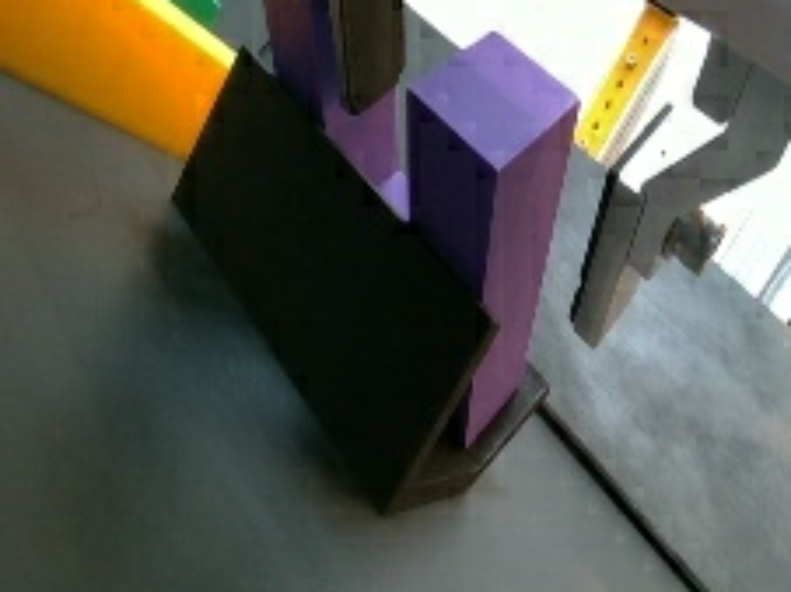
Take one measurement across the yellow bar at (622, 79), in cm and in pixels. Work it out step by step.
Physical span ≈ 3.3 cm
Opposite edges: (611, 73), (641, 90)
Span in pixels = sqrt((641 - 611)^2 + (90 - 73)^2) = 34 px
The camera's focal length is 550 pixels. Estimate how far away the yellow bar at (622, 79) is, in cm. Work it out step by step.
Distance from the camera = focal length * physical span / span in pixels = 550 * 3.3 / 34 = 53.4 cm
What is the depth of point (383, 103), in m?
0.188
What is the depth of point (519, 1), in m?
0.638
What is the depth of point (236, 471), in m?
0.116
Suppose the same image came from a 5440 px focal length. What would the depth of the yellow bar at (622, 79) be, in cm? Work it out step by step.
Distance from the camera = focal length * physical span / span in pixels = 5440 * 3.3 / 34 = 528.0 cm
